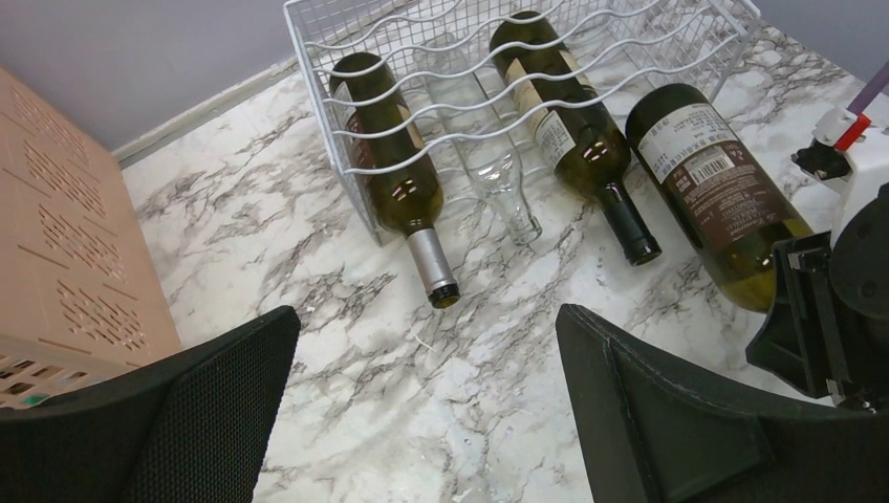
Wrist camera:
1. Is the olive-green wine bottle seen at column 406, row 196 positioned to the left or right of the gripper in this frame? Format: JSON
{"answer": "left"}
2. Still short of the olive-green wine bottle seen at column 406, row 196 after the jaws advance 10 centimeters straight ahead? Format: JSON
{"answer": true}
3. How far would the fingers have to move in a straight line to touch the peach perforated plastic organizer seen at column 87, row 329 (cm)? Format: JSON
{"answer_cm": 32.1}
